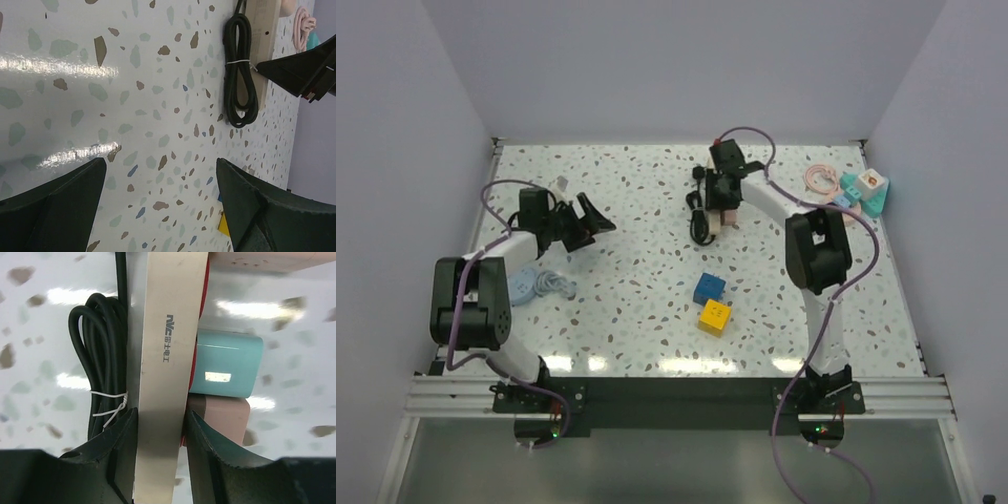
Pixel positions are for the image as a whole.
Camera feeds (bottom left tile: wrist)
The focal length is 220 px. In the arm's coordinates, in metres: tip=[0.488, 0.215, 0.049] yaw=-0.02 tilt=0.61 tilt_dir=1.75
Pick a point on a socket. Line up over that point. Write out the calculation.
Socket: at (171, 335)
Spot straight below the gripper: (162, 414)
Error right in the image ≈ 0.007 m
Error up in the image ≈ 0.053 m
Image right, in the arm's axes = (cos(yaw), sin(yaw)) = (cos(-0.02), sin(-0.02)) = (1.000, -0.020)
Image up, in the arm's axes = (-sin(yaw), cos(yaw)) = (0.020, 1.000)
Move = error right · image right + error up · image up = 0.007 · (1.000, -0.020) + 0.053 · (0.020, 1.000) = (0.008, 0.053) m
Target = tip + move = (0.488, 0.215) + (0.008, 0.053) = (0.496, 0.268) m
Distance to move = √(0.008² + 0.053²) = 0.054 m
Lined up to begin with (within 0.02 m)? 0.054 ≥ 0.02, so no
